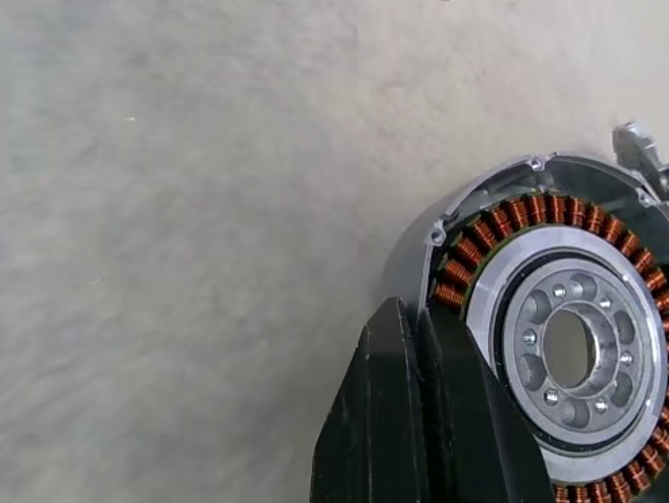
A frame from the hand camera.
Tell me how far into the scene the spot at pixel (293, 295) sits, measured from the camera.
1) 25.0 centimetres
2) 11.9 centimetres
2
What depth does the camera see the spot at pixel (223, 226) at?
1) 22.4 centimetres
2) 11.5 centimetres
2
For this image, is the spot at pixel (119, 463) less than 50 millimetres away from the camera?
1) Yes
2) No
2
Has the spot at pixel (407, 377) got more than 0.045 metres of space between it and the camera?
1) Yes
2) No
1
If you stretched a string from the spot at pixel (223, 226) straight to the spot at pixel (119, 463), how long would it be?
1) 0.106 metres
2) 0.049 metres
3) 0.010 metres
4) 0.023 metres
2
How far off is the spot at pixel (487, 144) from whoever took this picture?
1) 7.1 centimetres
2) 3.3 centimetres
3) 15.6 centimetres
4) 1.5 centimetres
3
